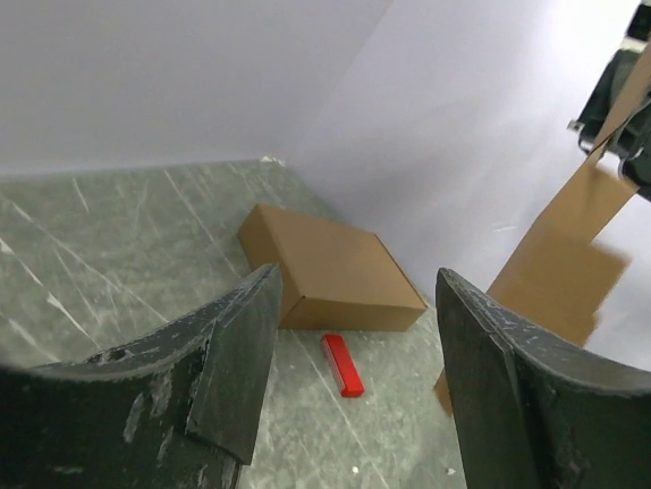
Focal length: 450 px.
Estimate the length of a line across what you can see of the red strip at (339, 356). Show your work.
True size ≈ 8.6 cm
Endpoints: (331, 335), (354, 396)
Size in the image = √((354 - 331)² + (396 - 335)²) = 65 px
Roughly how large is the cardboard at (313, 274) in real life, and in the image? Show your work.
True size ≈ 29.0 cm
Endpoints: (248, 259), (425, 302)
Size in the image = √((425 - 248)² + (302 - 259)²) = 182 px
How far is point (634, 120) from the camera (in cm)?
45.7
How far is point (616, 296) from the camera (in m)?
0.83
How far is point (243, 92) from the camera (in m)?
0.74
